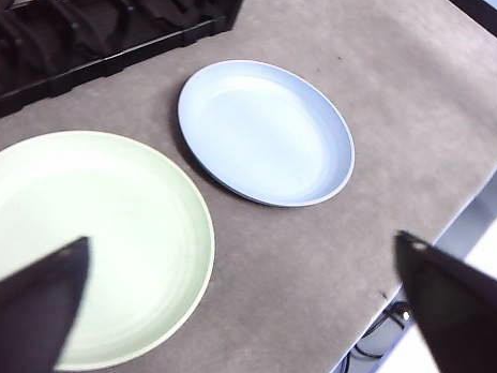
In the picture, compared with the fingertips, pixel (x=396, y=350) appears lower.
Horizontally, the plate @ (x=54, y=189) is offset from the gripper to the left.
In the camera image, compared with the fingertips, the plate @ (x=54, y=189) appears higher.
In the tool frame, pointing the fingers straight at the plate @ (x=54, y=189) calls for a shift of 16.0 centimeters to the left and 10.2 centimeters down.
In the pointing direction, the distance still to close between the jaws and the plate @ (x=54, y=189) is 25.9 centimeters.
